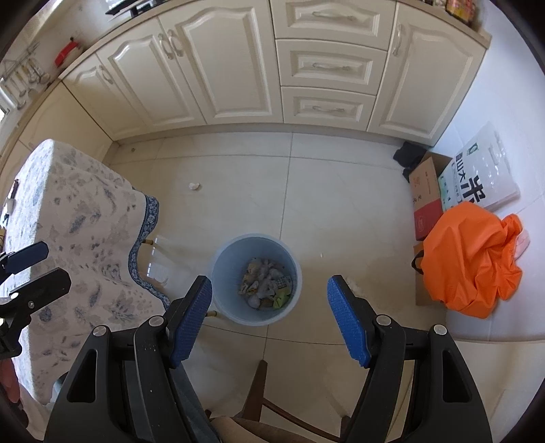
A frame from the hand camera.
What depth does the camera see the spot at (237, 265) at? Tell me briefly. Approximately 65.6 centimeters.
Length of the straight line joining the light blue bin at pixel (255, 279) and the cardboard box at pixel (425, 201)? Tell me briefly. It comes to 73.9 centimeters.
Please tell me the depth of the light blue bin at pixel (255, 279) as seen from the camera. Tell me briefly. Around 71.0 centimeters.
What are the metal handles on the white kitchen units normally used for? Opening doors and drawers
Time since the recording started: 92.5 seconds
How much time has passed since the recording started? 92.5 seconds
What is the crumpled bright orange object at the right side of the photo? A plastic bag
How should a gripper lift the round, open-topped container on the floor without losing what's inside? Grip it securely by the rim and keep it level as it is lifted.
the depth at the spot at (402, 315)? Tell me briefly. That's 65.1 centimeters.
